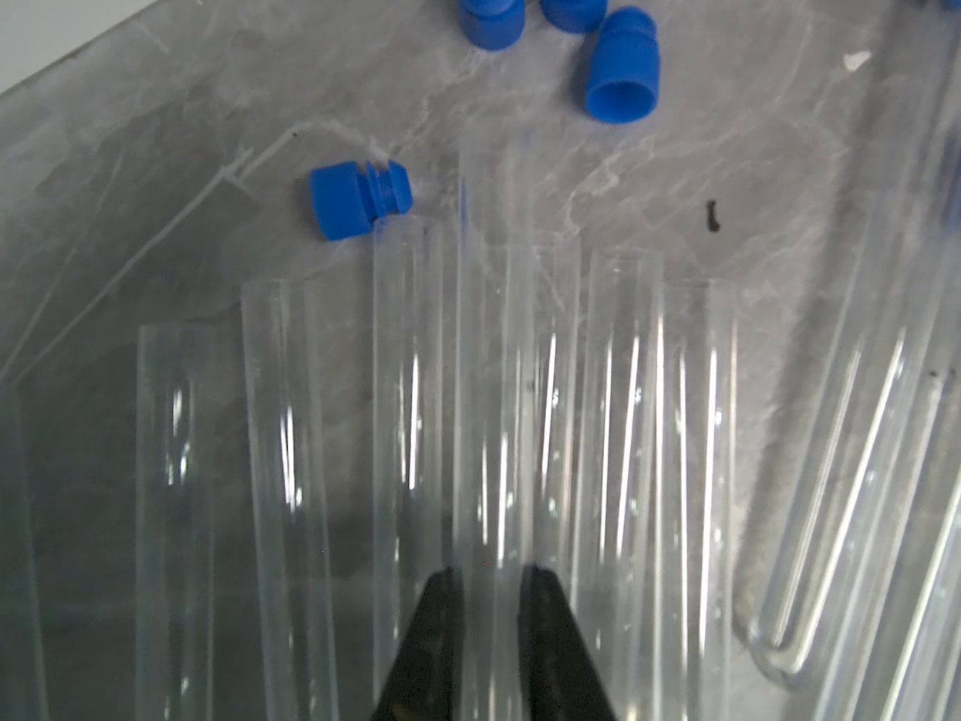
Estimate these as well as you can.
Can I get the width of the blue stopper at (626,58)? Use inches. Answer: About 0.6 inches
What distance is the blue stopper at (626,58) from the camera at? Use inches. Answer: About 4.3 inches
